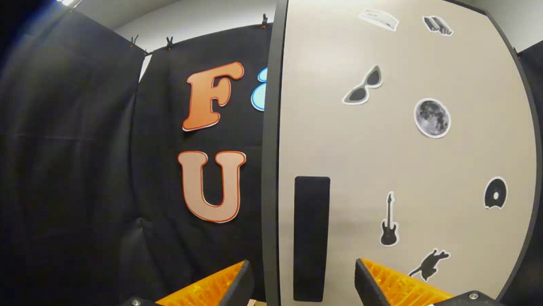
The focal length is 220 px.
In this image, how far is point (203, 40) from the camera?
1.000 meters

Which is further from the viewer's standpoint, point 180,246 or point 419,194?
point 180,246

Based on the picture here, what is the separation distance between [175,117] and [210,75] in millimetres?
264

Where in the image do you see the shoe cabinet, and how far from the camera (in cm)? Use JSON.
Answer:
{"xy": [408, 175], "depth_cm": 19.6}

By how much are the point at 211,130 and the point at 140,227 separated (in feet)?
1.984

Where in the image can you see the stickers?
(432,118)

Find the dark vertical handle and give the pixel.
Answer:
(312, 238)

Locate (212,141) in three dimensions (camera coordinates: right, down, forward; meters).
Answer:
(-0.237, -0.057, 0.876)

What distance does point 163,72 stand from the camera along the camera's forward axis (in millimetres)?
1016

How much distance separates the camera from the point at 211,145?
87.5 cm

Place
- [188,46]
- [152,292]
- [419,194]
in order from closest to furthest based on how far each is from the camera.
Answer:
1. [419,194]
2. [152,292]
3. [188,46]

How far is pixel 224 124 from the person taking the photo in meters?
0.870

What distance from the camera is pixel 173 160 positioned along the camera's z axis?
920 millimetres

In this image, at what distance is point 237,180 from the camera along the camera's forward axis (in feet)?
2.694

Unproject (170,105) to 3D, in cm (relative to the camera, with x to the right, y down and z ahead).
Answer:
(-48.0, -26.1, 96.5)

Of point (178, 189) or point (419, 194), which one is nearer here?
point (419, 194)

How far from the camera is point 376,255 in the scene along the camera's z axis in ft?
0.638

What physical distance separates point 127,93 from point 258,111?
747 millimetres

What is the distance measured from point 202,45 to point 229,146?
0.658 meters

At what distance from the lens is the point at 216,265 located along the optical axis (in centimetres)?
82.3
